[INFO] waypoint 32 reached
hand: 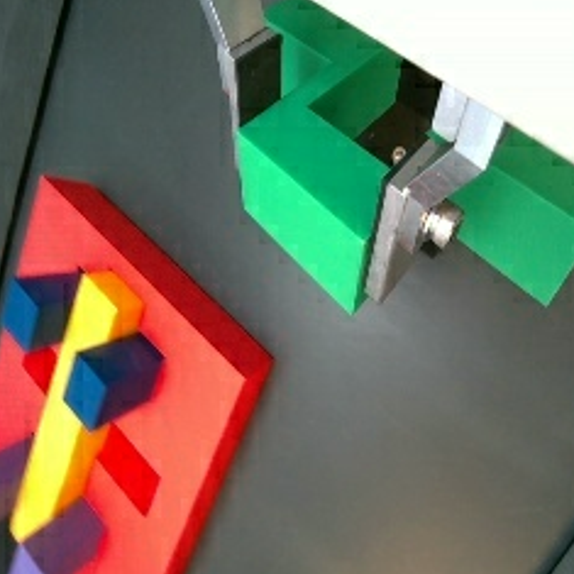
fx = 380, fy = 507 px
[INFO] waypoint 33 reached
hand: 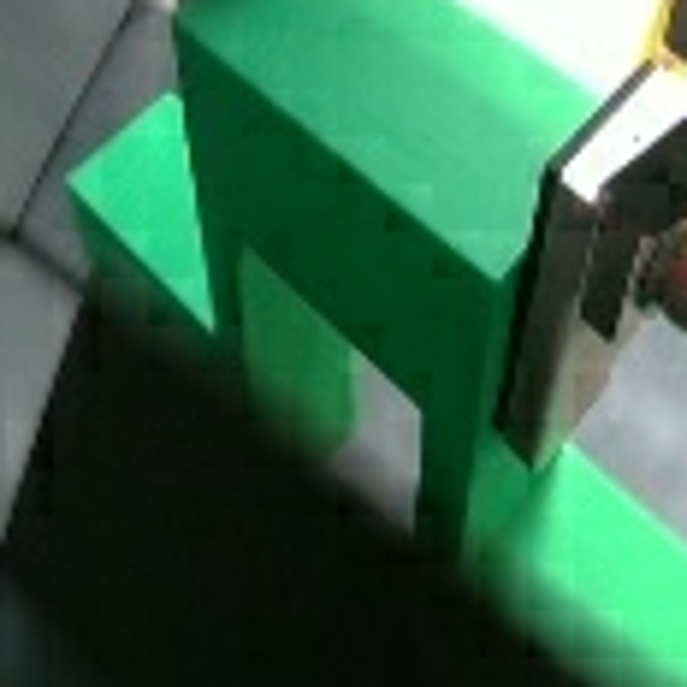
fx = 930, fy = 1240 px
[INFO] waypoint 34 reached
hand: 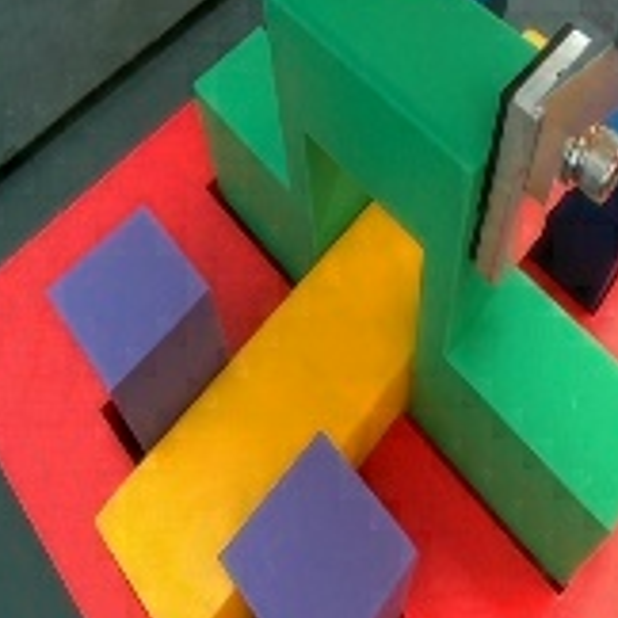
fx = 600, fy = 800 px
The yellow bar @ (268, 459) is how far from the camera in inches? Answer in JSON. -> {"value_in": 6.4}
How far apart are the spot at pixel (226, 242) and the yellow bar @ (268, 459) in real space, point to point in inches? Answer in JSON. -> {"value_in": 3.2}
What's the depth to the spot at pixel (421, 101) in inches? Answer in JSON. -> {"value_in": 4.6}
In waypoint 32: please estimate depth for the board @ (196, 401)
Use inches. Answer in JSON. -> {"value_in": 11.3}
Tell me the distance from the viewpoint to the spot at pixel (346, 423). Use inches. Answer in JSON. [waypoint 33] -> {"value_in": 11.5}
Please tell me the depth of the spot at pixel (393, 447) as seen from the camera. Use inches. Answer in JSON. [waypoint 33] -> {"value_in": 16.2}
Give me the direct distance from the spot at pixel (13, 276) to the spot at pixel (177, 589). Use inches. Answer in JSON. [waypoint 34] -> {"value_in": 4.8}
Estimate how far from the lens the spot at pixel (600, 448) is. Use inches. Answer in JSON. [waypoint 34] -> {"value_in": 5.6}
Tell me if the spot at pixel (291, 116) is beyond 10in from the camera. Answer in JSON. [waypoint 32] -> {"value": false}
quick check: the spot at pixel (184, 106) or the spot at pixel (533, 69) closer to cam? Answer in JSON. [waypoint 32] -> {"value": "spot at pixel (533, 69)"}
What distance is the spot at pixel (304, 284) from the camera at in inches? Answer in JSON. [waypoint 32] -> {"value_in": 12.1}
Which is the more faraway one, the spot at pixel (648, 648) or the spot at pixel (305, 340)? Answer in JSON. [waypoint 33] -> {"value": "spot at pixel (305, 340)"}
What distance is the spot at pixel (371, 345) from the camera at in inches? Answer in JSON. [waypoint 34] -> {"value_in": 6.9}
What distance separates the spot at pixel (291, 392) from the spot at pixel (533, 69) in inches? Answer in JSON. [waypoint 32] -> {"value_in": 10.8}
